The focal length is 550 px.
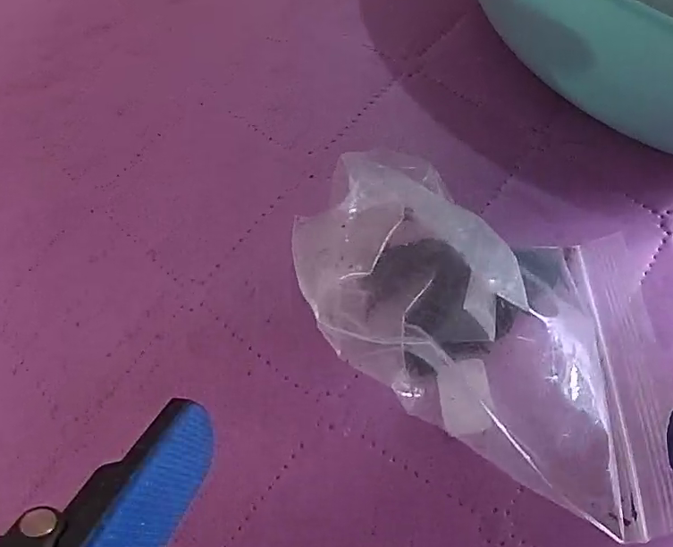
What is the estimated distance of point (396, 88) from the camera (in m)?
0.20

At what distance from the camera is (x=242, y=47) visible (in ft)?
0.72

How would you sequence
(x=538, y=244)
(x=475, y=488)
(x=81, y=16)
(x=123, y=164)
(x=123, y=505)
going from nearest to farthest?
1. (x=123, y=505)
2. (x=475, y=488)
3. (x=538, y=244)
4. (x=123, y=164)
5. (x=81, y=16)

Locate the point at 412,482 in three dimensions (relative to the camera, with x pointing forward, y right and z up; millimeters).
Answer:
(146, 20, -59)

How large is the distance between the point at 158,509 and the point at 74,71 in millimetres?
208

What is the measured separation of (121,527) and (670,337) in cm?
16.2

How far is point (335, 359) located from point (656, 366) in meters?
0.10

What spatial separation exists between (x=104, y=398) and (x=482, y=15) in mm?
214

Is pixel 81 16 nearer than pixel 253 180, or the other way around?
pixel 253 180

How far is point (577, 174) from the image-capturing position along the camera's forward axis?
181 millimetres

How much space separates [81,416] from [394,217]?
123mm

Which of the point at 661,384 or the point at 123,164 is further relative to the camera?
the point at 123,164

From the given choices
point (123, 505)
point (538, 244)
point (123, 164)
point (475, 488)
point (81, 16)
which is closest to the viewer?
point (123, 505)

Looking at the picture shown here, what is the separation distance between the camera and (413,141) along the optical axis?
0.631ft

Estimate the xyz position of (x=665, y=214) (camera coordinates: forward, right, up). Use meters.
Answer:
(0.170, 0.117, 0.021)

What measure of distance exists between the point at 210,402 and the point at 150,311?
37 mm

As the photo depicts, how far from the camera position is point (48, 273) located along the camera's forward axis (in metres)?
0.18

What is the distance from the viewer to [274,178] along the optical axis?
19.0 centimetres

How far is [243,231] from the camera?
0.18 meters

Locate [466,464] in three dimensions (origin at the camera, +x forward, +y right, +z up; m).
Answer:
(0.146, 0.035, -0.054)

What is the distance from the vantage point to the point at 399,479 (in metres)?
0.15

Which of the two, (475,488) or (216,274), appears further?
(216,274)

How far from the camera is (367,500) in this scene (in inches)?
5.72
